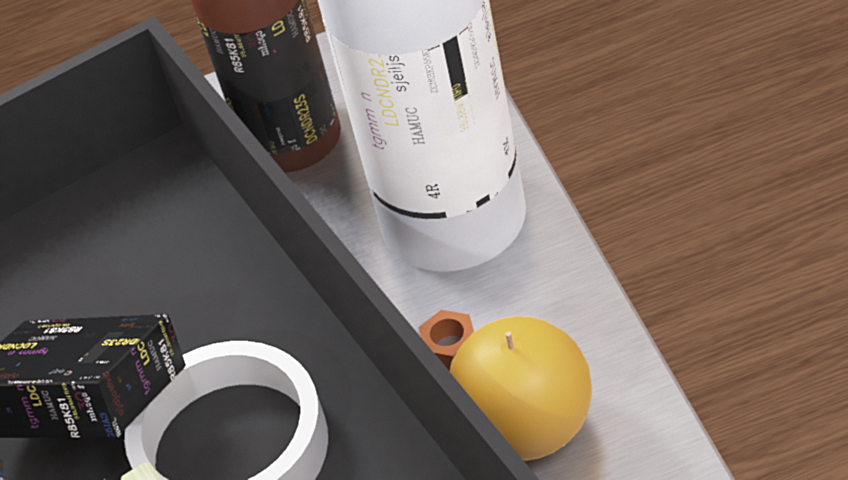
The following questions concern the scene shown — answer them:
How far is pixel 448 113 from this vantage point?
84.0 cm

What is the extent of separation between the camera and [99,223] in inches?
38.52

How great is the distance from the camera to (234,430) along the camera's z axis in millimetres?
873

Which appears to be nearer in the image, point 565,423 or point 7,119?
point 565,423

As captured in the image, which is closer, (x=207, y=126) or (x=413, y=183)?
(x=413, y=183)

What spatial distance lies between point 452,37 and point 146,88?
24.2cm

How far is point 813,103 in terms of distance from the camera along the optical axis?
216.8 centimetres

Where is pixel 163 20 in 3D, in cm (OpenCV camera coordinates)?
(-35.1, -29.5, 246.2)

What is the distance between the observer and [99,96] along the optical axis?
97.6 centimetres

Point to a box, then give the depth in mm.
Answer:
(84, 374), 821 mm

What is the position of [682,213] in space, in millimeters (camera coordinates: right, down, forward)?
(295, -30, 2089)

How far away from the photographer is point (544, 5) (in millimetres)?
2357

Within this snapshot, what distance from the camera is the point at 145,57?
97.6 cm

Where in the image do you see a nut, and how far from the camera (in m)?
[444,329], 0.889 m

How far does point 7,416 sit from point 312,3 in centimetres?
164.1

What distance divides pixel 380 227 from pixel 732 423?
3.394 ft

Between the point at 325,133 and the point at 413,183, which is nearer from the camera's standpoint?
the point at 413,183

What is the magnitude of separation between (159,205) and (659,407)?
0.300 meters

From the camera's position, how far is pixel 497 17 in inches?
92.79
